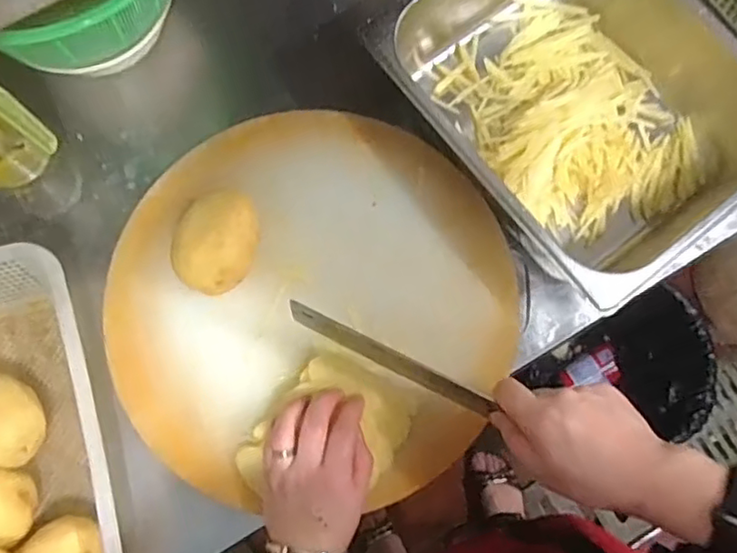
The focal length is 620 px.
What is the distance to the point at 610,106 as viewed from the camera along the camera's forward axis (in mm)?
593

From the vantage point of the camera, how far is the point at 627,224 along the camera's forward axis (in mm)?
593

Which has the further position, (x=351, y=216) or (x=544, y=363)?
(x=544, y=363)

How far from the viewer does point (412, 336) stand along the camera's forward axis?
543mm

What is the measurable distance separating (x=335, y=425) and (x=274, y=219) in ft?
0.626

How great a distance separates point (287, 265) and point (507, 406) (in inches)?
9.07

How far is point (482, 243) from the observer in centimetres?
55.2

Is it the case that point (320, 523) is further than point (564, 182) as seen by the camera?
No

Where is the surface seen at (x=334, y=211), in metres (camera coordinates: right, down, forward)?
(-0.030, -0.059, 0.556)

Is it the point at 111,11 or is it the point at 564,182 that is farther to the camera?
the point at 564,182

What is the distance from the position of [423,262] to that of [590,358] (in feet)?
2.424

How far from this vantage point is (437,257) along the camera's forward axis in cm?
55.5

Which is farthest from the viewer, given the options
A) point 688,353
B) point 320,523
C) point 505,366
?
point 688,353

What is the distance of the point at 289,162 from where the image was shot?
55.9 centimetres

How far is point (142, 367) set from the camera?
52.4 centimetres

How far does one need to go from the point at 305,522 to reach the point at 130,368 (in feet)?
0.650

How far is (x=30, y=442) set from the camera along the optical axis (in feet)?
1.662

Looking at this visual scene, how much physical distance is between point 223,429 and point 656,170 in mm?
465

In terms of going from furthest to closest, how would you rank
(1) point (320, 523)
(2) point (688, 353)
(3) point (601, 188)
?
(2) point (688, 353) > (3) point (601, 188) > (1) point (320, 523)

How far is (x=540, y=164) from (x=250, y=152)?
268mm

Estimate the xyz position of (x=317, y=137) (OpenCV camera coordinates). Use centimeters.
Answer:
(-4.7, -12.8, 56.6)

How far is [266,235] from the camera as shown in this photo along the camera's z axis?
0.548 meters

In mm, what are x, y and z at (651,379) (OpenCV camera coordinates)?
(475, 173, 1033)
